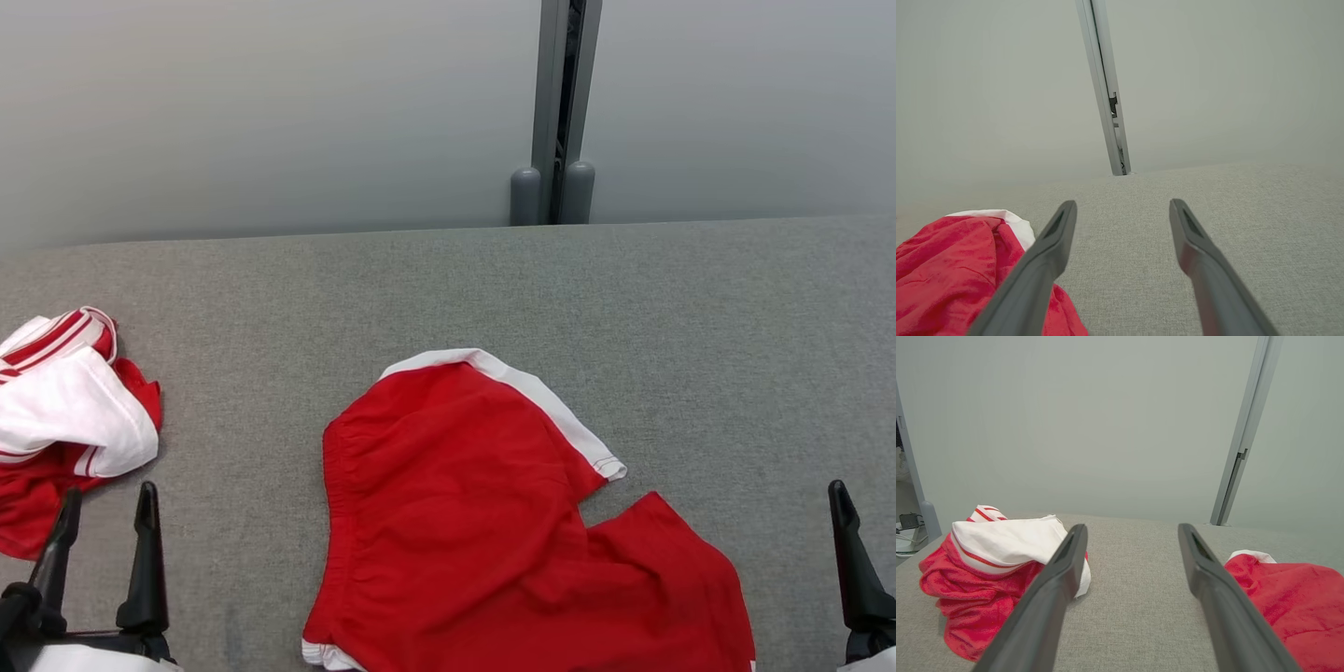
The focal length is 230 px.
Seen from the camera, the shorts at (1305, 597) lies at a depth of 22.5 cm.
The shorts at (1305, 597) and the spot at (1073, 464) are 61.0 cm apart.
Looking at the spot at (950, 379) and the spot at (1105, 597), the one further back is the spot at (950, 379).
